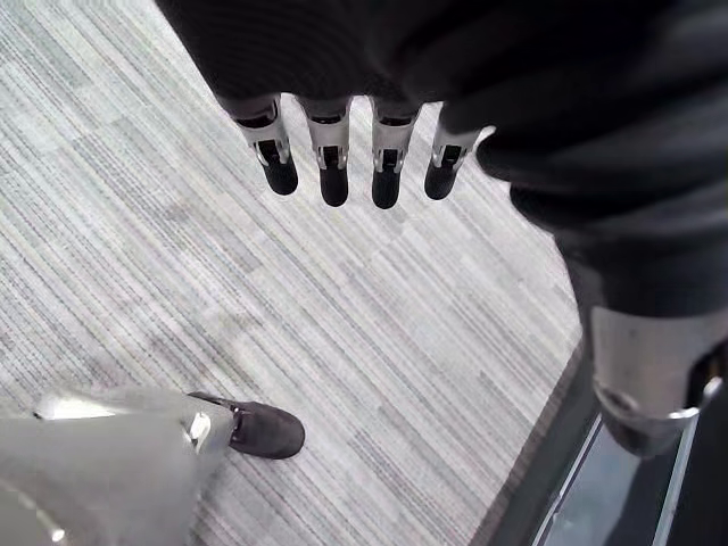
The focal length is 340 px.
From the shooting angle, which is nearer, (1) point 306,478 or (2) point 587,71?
(2) point 587,71

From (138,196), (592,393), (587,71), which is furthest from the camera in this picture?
(592,393)

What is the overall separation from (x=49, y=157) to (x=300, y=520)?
66.2 cm

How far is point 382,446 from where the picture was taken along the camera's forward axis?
552mm

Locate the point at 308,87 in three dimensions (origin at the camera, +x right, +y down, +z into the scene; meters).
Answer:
(-0.016, -0.047, 0.082)

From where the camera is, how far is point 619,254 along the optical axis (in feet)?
0.216

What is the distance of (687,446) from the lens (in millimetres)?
579

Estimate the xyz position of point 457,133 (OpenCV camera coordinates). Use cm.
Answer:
(1.8, -3.3, 7.7)

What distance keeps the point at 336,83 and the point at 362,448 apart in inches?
21.75

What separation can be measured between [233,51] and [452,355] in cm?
61.6

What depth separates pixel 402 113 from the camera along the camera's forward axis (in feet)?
0.413

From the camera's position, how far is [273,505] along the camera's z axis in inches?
19.12

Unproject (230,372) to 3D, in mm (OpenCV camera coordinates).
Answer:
(-216, 133, 519)

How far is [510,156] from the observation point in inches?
2.69

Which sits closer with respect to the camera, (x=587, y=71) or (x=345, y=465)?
(x=587, y=71)

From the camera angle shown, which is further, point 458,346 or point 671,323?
point 458,346

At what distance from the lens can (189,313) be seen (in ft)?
1.730

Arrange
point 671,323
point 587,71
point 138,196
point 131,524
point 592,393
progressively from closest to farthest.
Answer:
1. point 587,71
2. point 671,323
3. point 131,524
4. point 138,196
5. point 592,393

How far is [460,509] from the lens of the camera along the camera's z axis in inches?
22.00

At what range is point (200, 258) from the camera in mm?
555

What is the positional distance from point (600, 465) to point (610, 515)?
0.222 feet

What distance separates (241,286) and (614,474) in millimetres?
653

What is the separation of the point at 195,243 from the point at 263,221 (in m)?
0.115
